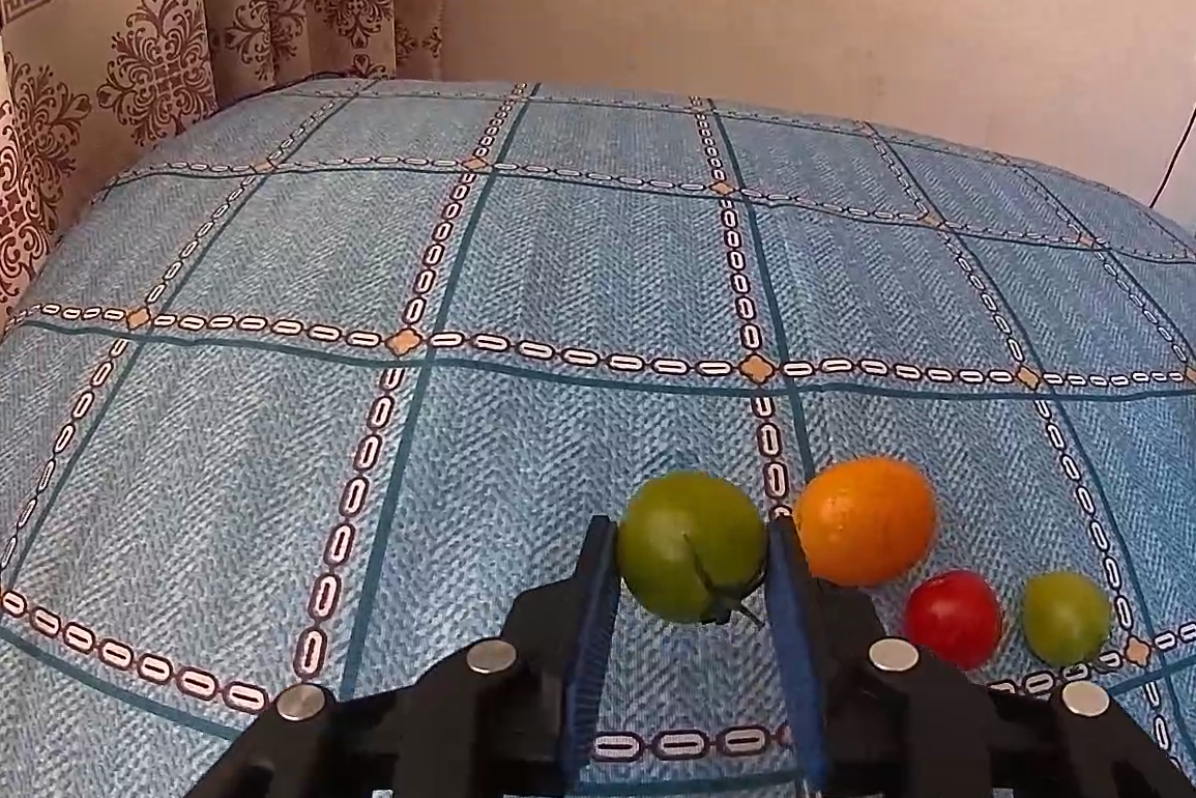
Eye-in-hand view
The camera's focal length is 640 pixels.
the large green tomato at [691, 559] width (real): 28 mm
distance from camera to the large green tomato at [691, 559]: 112 mm
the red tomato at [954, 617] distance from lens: 152 mm
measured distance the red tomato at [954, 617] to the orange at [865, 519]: 37 mm
